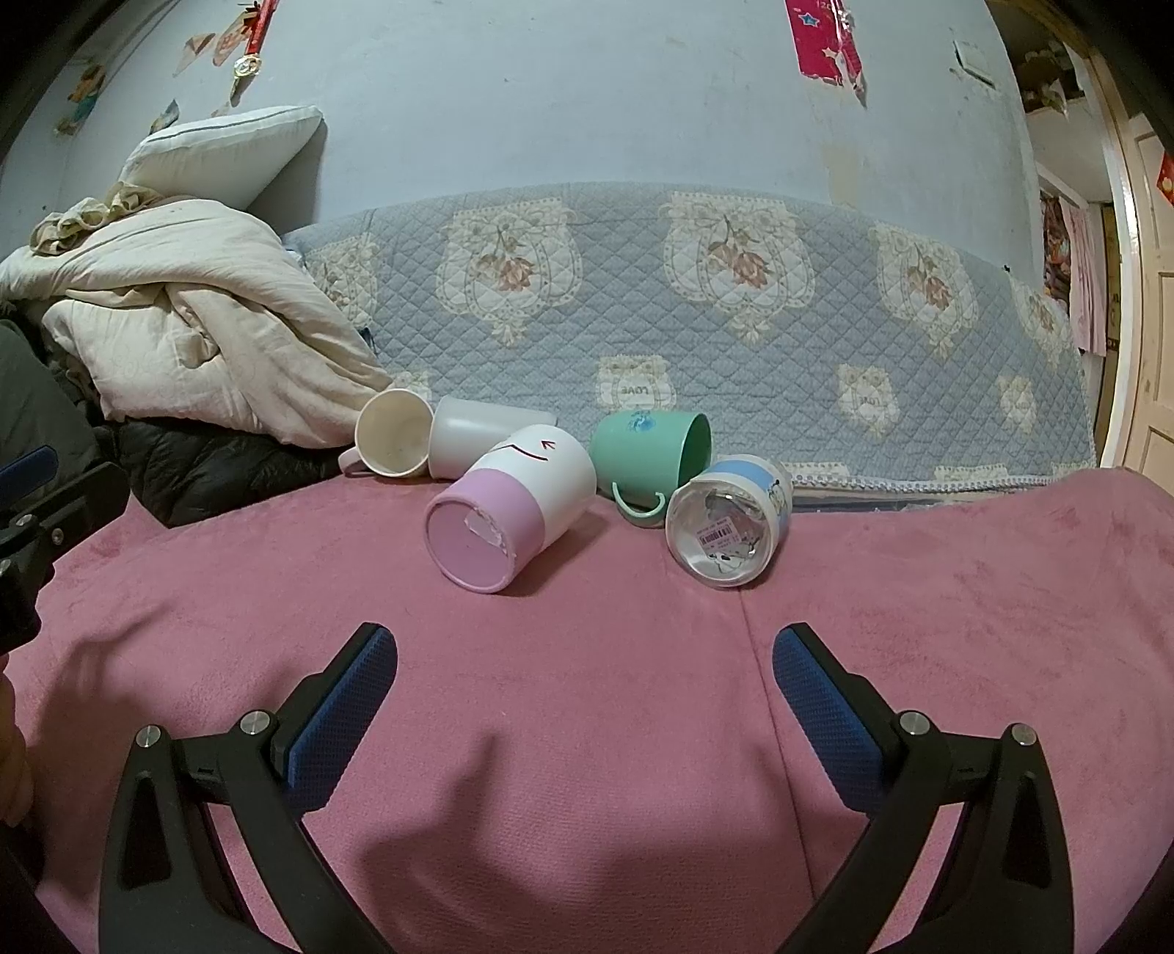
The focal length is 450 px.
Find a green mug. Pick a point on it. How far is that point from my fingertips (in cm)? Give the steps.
Where the fingertips would meet: at (590, 620), depth: about 12.9 cm
Green mug: at (646, 455), depth: about 36.5 cm
Ahead = object depth - fingertip depth = 36.5 - 12.9 = 23.6 cm
Right of the fingertips: about 4.7 cm
Down from the fingertips: about -6.9 cm
Total distance = sqrt(ahead^2 + right^2 + down^2) = sqrt(23.6^2 + 4.7^2 + (-6.9)^2) = 25.0 cm
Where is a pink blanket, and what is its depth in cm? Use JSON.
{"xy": [585, 763], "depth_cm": 16.2}
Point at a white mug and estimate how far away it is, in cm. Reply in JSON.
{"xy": [393, 425], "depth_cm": 40.0}
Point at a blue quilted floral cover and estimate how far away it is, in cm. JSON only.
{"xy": [850, 349], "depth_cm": 47.3}
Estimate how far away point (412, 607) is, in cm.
23.4
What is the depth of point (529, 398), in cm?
51.6
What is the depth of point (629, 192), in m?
0.48
